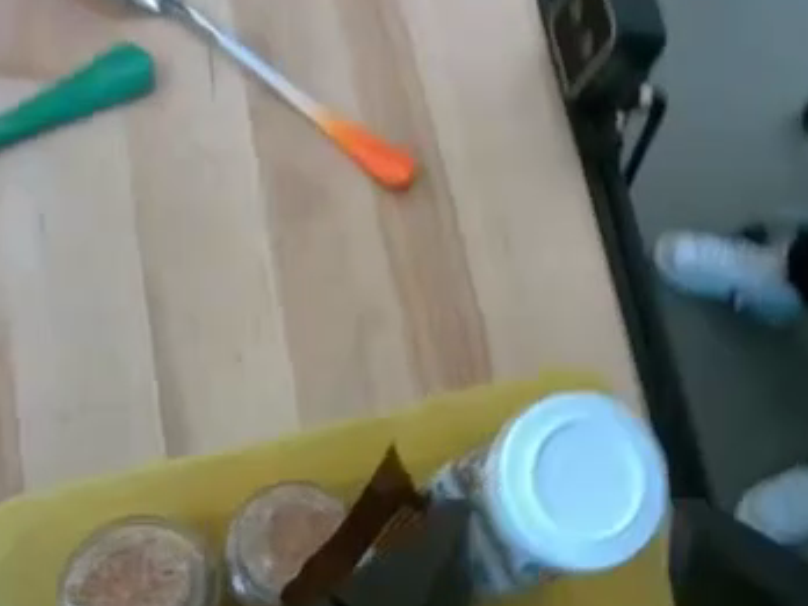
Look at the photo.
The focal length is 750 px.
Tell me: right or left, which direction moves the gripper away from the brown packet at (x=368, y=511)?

right

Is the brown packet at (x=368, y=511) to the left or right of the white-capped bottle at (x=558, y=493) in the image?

left

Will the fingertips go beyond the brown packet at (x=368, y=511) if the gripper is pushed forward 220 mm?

Yes.

